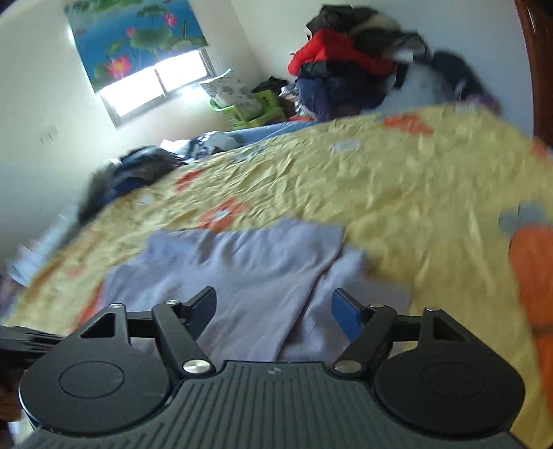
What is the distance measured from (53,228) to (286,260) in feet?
4.932

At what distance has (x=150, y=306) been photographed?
0.287m

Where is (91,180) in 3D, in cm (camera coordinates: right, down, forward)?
(-95.4, -26.7, 109.3)

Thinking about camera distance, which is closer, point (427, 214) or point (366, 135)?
point (427, 214)

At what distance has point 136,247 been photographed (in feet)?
1.503

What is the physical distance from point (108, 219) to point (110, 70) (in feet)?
6.205

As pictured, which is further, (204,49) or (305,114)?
(204,49)

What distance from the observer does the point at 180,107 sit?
214.4 centimetres

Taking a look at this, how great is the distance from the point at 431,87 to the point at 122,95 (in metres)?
2.375

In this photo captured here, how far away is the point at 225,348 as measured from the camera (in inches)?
7.80

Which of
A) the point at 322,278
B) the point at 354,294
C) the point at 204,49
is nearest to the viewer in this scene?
the point at 354,294

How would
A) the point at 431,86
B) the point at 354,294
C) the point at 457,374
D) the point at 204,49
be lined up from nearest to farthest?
the point at 457,374 → the point at 354,294 → the point at 431,86 → the point at 204,49

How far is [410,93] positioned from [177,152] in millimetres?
1368

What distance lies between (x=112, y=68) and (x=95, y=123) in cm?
52.0

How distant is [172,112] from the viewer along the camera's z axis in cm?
210.8

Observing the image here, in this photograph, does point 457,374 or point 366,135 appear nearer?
point 457,374

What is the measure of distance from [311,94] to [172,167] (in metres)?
0.899

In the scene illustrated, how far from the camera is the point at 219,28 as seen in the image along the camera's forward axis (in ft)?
6.818

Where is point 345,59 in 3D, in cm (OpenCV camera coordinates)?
(40.2, -95.6, 116.2)

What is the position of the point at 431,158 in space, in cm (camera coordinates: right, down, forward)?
(24.7, -11.4, 33.7)

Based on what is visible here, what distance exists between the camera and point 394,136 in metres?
0.443

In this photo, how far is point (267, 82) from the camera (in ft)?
7.724

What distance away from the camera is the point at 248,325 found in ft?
0.697
